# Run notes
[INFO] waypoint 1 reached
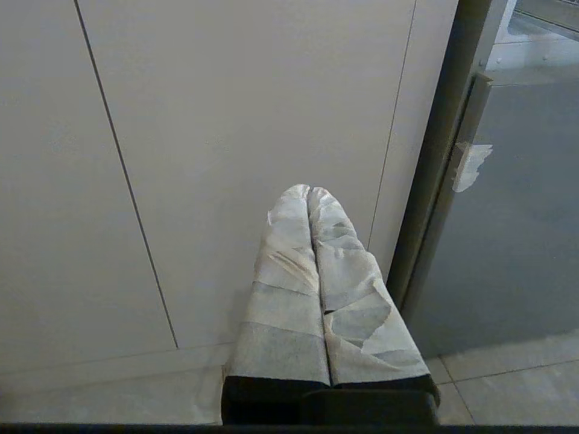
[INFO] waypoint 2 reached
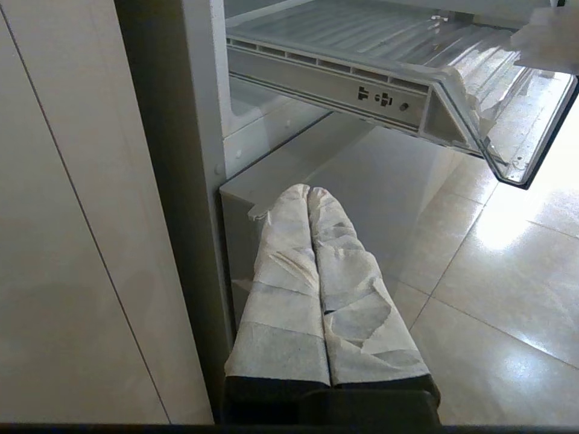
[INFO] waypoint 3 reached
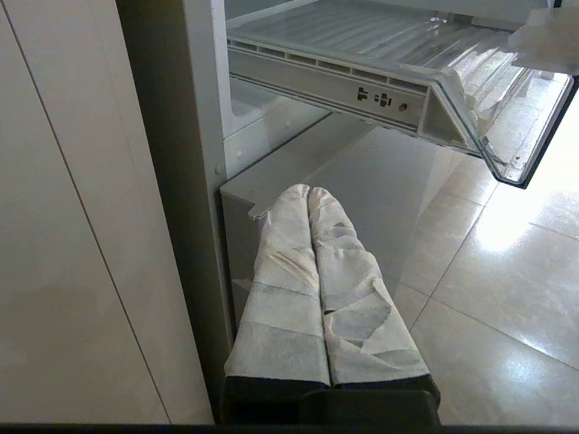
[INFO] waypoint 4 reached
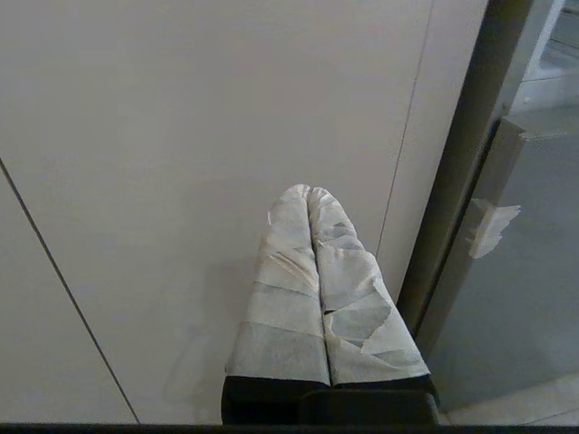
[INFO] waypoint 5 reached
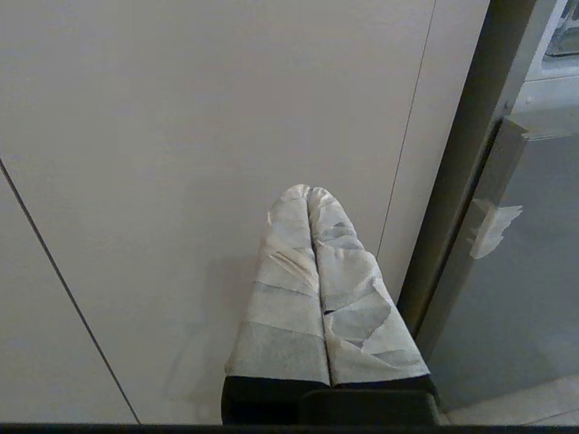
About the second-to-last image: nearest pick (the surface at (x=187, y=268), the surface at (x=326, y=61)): surface at (x=326, y=61)
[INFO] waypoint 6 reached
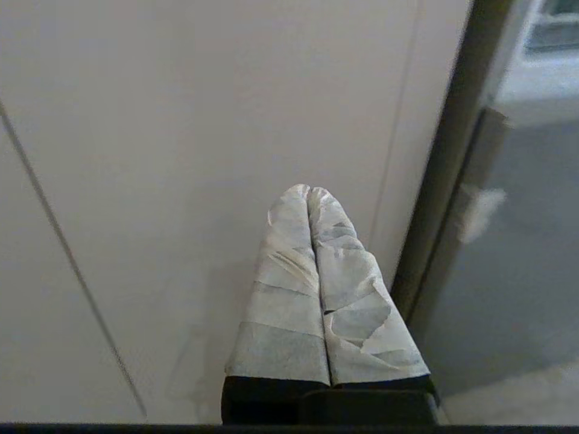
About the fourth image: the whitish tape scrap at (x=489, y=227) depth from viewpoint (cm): 52.8
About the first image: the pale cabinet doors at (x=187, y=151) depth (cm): 63.3
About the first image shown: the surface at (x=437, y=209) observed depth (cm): 75.5
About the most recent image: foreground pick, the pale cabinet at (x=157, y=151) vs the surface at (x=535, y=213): pale cabinet at (x=157, y=151)
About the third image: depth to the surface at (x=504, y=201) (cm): 169.3
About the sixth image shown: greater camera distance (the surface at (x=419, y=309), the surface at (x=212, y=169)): surface at (x=419, y=309)
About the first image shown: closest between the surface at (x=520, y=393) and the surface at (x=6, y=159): surface at (x=6, y=159)
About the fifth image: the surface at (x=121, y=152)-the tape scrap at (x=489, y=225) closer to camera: surface at (x=121, y=152)
